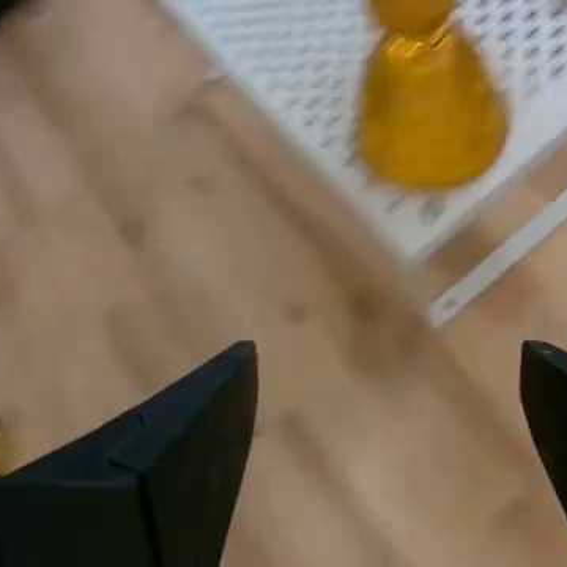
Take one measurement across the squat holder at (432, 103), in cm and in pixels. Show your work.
Real span ~ 5.9 cm
Edge pixels: (359, 96), (503, 96)
Span in pixels = 503 - 359 = 144 px
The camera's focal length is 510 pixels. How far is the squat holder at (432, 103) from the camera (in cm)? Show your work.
Depth = focal length * real span / span in pixels = 510 * 5.9 / 144 = 20.9 cm
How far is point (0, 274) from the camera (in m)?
0.436
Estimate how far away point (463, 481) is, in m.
0.302
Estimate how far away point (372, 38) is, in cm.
25.2
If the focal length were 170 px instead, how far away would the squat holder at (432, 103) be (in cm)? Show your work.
Depth = focal length * real span / span in pixels = 170 * 5.9 / 144 = 7.0 cm
